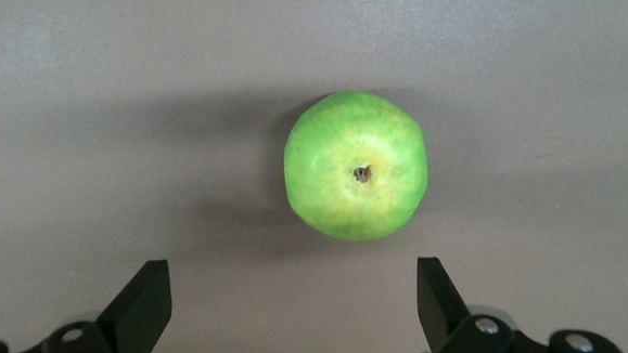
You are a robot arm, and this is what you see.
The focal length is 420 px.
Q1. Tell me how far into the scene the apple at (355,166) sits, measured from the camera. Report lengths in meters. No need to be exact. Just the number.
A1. 0.20

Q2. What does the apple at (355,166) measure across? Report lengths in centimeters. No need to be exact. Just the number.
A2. 7

